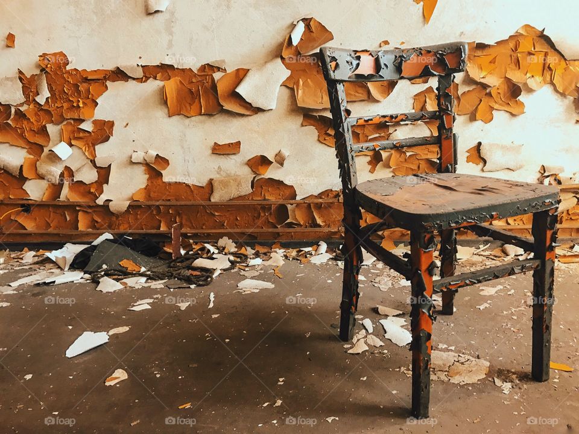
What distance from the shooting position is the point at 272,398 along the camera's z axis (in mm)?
1331

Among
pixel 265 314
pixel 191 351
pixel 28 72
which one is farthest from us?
pixel 28 72

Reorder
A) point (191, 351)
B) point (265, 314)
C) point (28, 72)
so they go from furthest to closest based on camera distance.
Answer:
1. point (28, 72)
2. point (265, 314)
3. point (191, 351)

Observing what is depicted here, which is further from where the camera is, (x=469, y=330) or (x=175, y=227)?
(x=175, y=227)

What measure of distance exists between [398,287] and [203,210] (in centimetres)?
124

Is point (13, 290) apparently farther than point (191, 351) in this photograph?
Yes

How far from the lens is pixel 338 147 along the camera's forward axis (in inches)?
57.2

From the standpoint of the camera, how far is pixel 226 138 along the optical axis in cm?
250

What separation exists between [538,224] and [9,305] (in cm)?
222

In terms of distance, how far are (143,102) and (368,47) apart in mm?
1313

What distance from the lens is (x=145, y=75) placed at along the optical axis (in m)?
2.43

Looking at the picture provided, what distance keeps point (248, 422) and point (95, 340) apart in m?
0.78

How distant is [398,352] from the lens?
5.15ft

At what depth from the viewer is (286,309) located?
6.33ft

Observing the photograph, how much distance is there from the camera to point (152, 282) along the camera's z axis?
225 centimetres

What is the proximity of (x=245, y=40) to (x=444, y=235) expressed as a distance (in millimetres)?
1517

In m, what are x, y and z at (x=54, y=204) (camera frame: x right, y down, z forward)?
(-1.43, -0.08, 2.61)

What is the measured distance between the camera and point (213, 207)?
2617mm

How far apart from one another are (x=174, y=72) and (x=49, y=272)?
1.32 metres

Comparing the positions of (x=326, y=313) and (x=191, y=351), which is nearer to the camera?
(x=191, y=351)

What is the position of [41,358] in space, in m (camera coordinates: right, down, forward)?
(-0.91, 0.52, 1.56)

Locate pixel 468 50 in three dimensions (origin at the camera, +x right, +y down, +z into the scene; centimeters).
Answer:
(99, -92, 237)

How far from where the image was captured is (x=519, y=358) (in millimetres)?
1499
